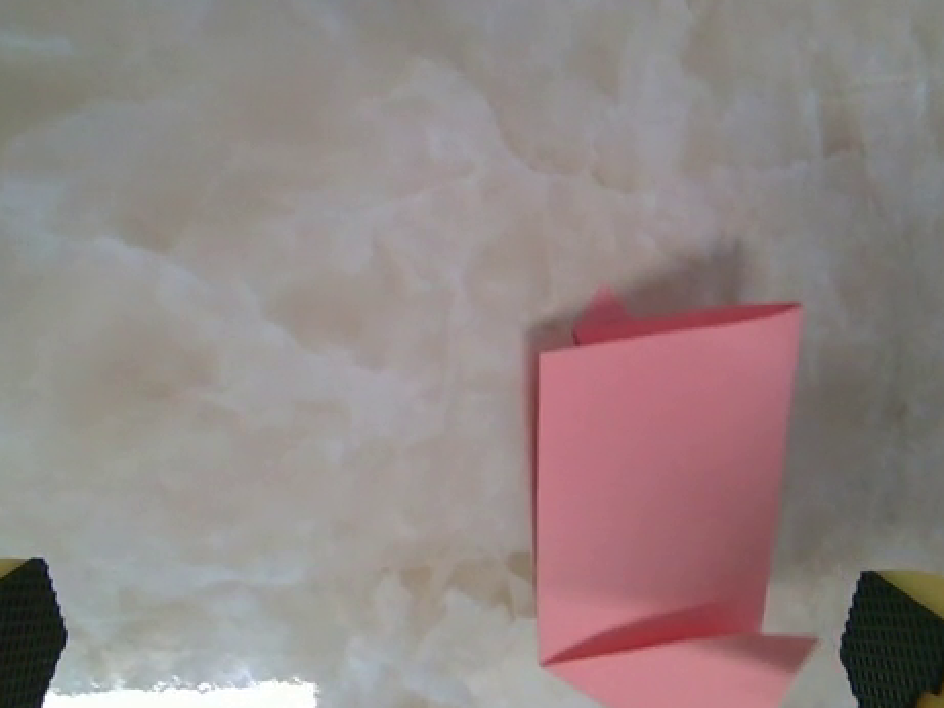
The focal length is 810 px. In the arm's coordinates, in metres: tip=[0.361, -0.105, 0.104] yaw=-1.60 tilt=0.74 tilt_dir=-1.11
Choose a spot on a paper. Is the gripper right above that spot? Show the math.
Paper: pixel (660, 412)
Going straight down, the gripper lands at: (171, 433)
Gap right in the picture ≈ 0.139 m
Gap up in the picture ≈ -0.014 m (measured in the arm's xy plane; from this camera angle, the point appears above the landing spot)
Picture right, in the arm's axes = (cos(yaw), sin(yaw)) = (cos(-1.60), sin(-1.60)) = (-0.029, -1.000)
Picture up, in the arm's axes = (-sin(yaw), cos(yaw)) = (1.000, -0.029)
Move = gap right · picture right + gap up · picture up = 0.139 · (-0.029, -1.000) + (-0.014) · (1.000, -0.029) = (-0.018, -0.139) m
Target = tip + move = (0.361, -0.105) + (-0.018, -0.139) = (0.343, -0.244) m
Length of the move = √((-0.018)² + (-0.139)²) = 0.140 m
Lined up (within 0.02 m)? 0.140 ≥ 0.02, so no
